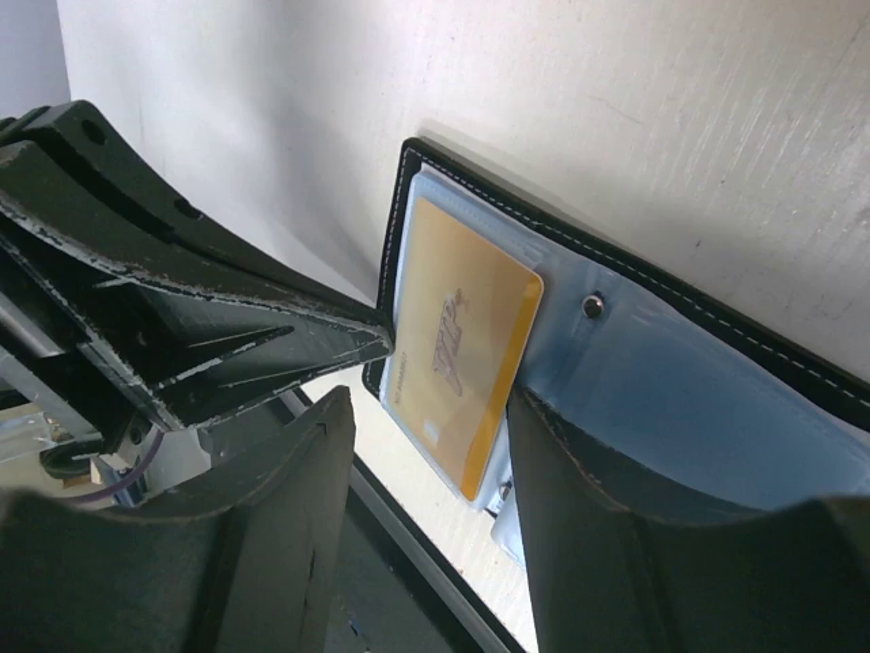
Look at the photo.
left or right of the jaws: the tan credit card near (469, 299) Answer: Hmm, right.
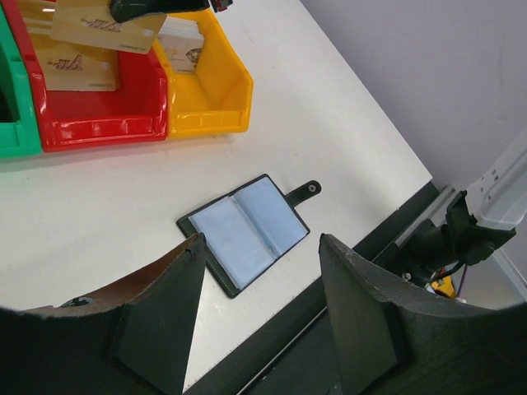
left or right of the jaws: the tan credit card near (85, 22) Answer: Hmm, left.
